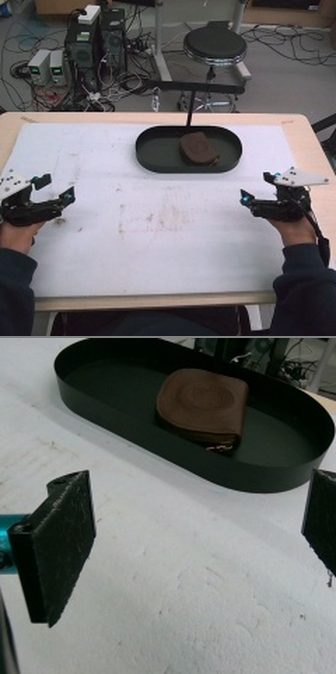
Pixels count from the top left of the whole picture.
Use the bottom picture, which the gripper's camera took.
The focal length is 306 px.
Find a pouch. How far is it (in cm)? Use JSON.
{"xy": [200, 404], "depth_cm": 28.1}
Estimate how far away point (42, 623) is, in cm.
7.6
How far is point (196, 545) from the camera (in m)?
0.21
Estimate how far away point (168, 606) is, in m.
0.18
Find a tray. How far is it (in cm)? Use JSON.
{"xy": [269, 474], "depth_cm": 23.4}
